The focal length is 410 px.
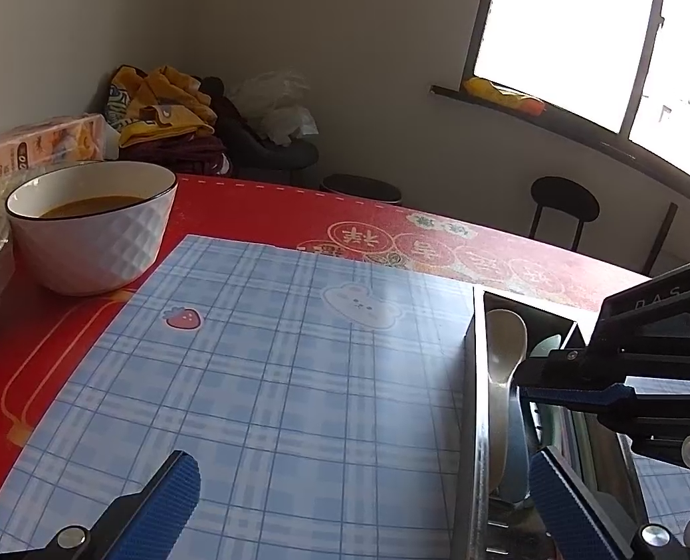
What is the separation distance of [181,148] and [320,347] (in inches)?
22.21

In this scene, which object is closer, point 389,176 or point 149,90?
point 149,90

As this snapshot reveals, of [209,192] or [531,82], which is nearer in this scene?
[209,192]

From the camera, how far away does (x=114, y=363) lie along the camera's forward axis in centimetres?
21.8

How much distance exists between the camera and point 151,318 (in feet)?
0.863

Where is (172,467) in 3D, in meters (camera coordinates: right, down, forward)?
(-0.044, 0.045, 0.088)

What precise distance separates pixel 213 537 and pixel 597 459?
206 millimetres

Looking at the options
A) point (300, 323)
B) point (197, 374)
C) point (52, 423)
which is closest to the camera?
point (52, 423)

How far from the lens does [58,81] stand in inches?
22.39

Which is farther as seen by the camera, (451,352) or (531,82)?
(531,82)

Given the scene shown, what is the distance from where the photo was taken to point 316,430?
0.674 ft

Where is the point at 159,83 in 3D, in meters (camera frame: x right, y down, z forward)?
(-0.408, -0.448, 0.770)

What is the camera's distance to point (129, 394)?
201 mm

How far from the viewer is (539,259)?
1.690ft

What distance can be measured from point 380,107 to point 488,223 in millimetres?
517

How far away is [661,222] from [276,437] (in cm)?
168.7

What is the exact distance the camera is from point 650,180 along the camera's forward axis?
3.904 feet

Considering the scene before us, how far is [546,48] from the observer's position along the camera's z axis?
1.149m

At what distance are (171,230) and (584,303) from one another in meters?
0.464

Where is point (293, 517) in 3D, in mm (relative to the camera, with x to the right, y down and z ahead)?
(-24, 103, 157)

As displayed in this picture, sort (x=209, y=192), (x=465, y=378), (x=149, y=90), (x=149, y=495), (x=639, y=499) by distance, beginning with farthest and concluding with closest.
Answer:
(x=149, y=90) > (x=209, y=192) > (x=465, y=378) > (x=639, y=499) > (x=149, y=495)

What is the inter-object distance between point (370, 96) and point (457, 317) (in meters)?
1.002

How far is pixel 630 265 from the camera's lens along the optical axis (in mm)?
1344
